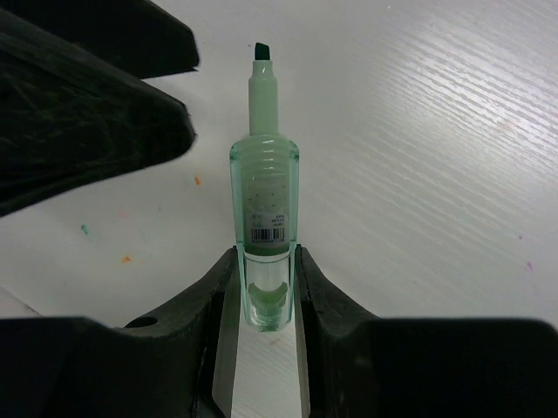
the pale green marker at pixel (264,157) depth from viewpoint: 13 cm
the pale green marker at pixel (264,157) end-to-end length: 11 cm
